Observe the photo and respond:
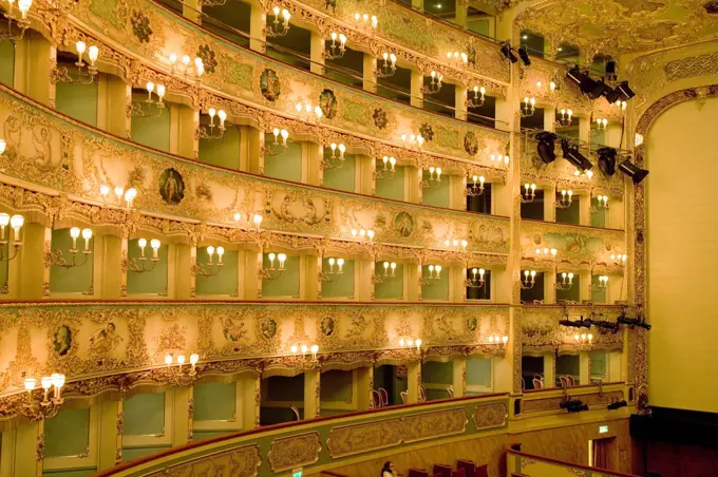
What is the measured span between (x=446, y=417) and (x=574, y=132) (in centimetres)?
1248

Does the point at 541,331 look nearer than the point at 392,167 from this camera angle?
No

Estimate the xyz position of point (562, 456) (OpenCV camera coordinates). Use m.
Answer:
(5.91, 6.33, 22.56)

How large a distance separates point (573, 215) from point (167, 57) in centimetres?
1734

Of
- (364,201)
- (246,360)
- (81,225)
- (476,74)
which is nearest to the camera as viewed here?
(81,225)

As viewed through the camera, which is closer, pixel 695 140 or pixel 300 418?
pixel 300 418

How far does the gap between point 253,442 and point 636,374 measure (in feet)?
49.3

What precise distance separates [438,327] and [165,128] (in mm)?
8891

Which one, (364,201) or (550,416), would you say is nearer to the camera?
(364,201)

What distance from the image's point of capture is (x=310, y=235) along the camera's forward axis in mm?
16844

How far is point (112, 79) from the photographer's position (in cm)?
1320

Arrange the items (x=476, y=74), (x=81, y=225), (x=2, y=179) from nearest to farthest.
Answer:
(x=2, y=179), (x=81, y=225), (x=476, y=74)

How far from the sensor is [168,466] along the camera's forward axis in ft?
40.2

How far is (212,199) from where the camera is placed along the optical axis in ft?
47.7

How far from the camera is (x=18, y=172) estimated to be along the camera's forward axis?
30.8ft

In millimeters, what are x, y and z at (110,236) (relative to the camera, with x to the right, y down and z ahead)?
(-4095, -26, 12789)

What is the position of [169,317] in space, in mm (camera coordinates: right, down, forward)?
(-3173, 1317, 13000)

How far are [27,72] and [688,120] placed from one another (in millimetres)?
21394

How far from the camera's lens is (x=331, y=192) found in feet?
57.0

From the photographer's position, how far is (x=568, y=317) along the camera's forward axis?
2358 centimetres

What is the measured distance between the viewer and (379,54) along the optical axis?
1933 cm

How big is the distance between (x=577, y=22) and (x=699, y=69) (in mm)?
4830

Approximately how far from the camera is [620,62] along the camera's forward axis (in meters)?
26.1
